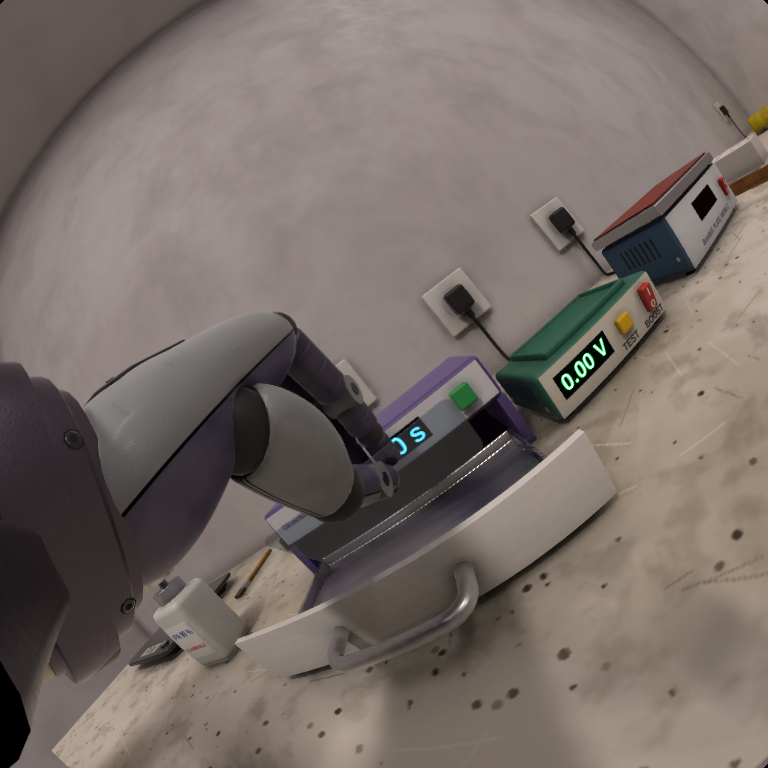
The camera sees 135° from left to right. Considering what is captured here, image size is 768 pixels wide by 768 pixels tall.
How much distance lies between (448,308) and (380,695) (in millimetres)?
491

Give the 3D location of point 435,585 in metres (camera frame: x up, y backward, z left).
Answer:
(-0.087, -0.121, -0.022)

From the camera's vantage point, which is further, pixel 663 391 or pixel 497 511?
pixel 663 391

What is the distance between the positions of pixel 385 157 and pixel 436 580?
2.061 feet

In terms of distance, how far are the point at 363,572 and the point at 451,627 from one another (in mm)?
132

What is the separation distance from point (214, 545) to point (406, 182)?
2.607ft

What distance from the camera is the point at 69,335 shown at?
21.41 inches

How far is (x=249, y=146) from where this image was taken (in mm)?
506

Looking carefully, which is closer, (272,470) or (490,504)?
(272,470)

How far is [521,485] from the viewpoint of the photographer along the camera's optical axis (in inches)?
4.52

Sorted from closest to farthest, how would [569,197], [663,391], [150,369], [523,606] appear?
[150,369] < [523,606] < [663,391] < [569,197]

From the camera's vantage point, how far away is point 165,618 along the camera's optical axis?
0.192 m

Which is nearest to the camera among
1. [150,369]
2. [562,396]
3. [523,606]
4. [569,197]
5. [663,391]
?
[150,369]

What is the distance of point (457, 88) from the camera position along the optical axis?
0.482m

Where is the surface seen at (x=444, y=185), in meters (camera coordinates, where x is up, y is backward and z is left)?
(0.353, -0.499, -0.108)

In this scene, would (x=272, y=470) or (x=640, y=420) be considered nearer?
(x=272, y=470)

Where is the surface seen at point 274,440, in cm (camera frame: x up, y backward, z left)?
(-1.4, -7.9, 2.8)

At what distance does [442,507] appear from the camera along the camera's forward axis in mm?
221

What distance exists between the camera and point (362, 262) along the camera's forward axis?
0.512 meters

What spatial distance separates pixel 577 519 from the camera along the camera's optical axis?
0.374 ft

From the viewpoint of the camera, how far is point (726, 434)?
82 millimetres

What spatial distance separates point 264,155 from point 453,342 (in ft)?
1.712

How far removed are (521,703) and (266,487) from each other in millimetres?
110
